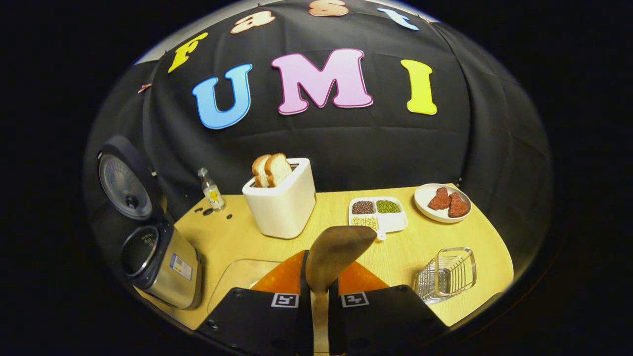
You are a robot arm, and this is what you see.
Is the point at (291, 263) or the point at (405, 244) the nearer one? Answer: The point at (291, 263)
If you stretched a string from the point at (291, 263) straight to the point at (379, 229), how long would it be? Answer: 0.305 m
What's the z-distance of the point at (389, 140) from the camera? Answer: 0.576 m
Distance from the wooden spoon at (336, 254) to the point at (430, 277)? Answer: 0.227 m
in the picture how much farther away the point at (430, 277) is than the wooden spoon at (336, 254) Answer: 0.082 m
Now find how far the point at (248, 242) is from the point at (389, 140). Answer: 0.645 m
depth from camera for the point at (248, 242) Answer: 0.376 m
